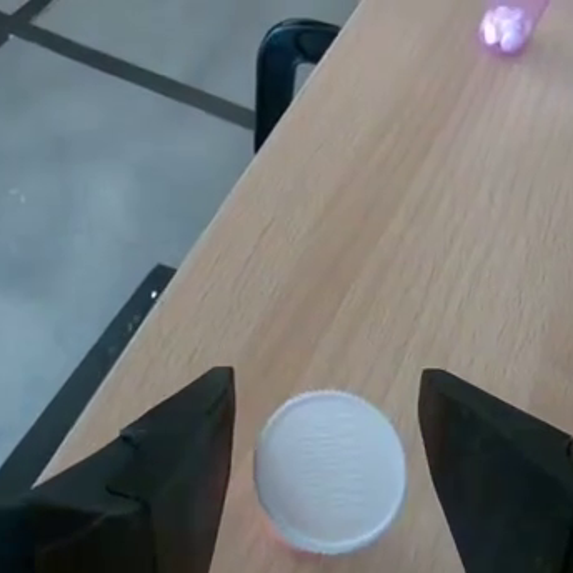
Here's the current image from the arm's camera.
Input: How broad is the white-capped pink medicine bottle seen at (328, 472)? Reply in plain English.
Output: It's about 2.5cm across.
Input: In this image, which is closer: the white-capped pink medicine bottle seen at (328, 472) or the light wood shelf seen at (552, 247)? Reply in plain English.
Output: Pretty sure it's the white-capped pink medicine bottle.
